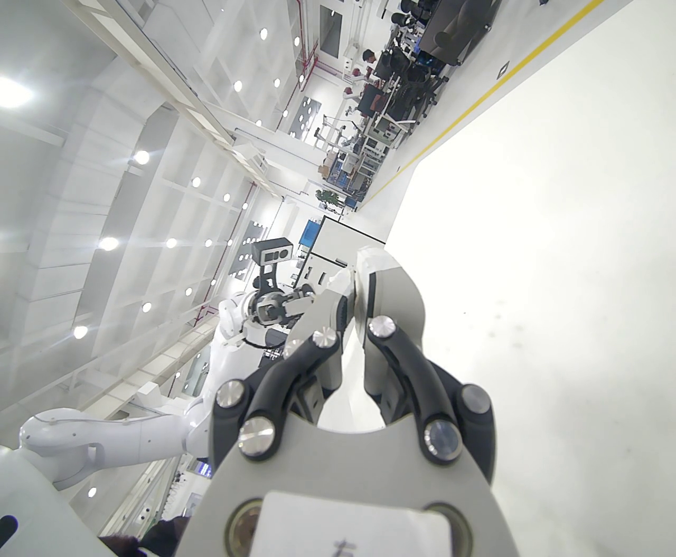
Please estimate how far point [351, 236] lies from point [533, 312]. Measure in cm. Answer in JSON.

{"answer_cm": 249}

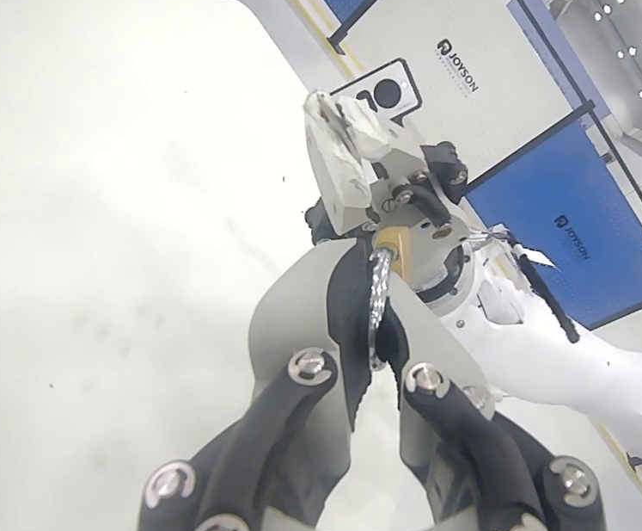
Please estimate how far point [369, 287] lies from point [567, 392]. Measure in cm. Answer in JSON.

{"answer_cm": 33}

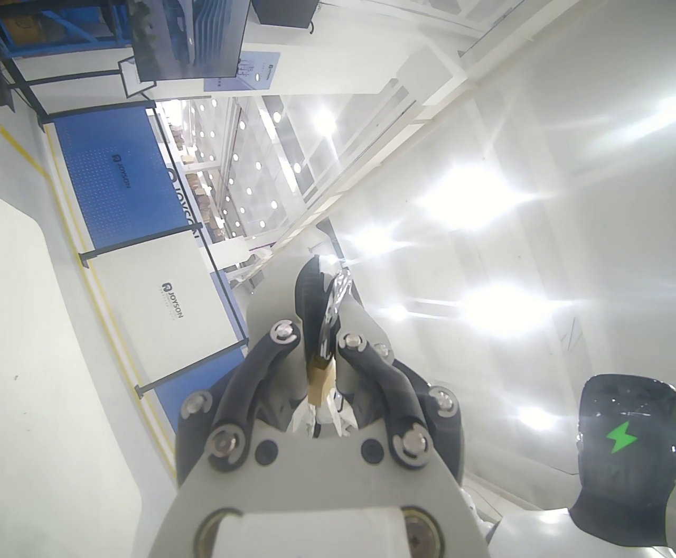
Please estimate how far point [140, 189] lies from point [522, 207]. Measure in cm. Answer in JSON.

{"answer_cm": 478}

